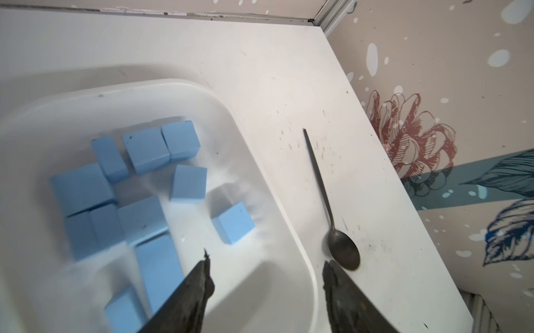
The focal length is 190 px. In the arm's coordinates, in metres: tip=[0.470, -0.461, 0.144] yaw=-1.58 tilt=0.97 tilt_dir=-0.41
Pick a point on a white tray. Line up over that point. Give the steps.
White tray: at (288, 219)
Going straight down, the gripper lands at: (207, 256)
Offset right in the image: about 0.058 m
Offset up in the image: about 0.031 m
Image right, in the arm's axes = (cos(yaw), sin(yaw)) = (cos(-1.58), sin(-1.58)) = (-0.009, -1.000)
Image up, in the arm's axes = (-sin(yaw), cos(yaw)) = (1.000, -0.009)
Move = offset right * image right + offset up * image up = 0.058 * (-0.009, -1.000) + 0.031 * (1.000, -0.009) = (0.030, -0.058) m
Goal = tip + move = (0.470, -0.461) + (0.030, -0.058) = (0.500, -0.519) m
Length of the move = sqrt(0.030^2 + (-0.058)^2) = 0.065 m
Lined up already (within 0.02 m)? 0.065 >= 0.02, so no
